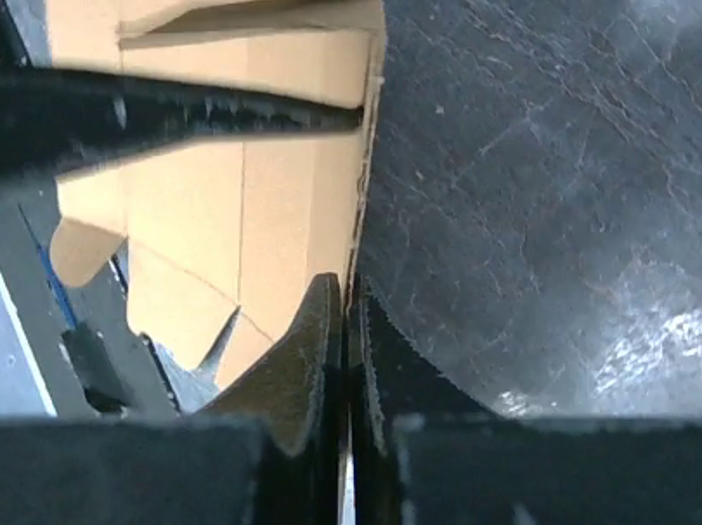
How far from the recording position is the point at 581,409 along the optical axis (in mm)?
238

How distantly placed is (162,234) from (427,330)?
0.155 meters

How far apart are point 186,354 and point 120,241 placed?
0.073 m

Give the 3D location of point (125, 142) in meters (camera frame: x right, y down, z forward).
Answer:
(-0.030, -0.016, 0.089)

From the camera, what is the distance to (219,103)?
99mm

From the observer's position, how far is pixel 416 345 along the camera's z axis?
0.273 metres

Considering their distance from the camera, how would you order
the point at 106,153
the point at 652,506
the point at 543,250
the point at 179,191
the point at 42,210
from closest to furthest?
the point at 652,506 < the point at 106,153 < the point at 543,250 < the point at 179,191 < the point at 42,210

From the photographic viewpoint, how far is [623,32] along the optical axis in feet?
0.671

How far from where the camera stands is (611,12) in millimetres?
205

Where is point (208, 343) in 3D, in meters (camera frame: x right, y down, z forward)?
(-0.072, 0.040, 0.346)

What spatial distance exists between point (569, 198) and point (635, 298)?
0.039 meters

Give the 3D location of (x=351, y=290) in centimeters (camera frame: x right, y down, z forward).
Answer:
(0.0, 0.5, 13.5)

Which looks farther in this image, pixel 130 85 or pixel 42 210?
pixel 42 210

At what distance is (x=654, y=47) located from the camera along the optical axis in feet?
0.657

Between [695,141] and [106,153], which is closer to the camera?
[106,153]

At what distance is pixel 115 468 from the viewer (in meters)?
0.034

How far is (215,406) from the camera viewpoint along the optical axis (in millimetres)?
82

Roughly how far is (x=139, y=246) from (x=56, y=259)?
66 millimetres

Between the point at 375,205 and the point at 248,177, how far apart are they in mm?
66

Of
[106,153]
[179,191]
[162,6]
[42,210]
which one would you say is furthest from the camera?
[42,210]

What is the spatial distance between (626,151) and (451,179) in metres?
0.063

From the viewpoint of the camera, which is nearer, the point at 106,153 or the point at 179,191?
the point at 106,153

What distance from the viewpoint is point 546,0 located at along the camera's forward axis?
21.6 cm
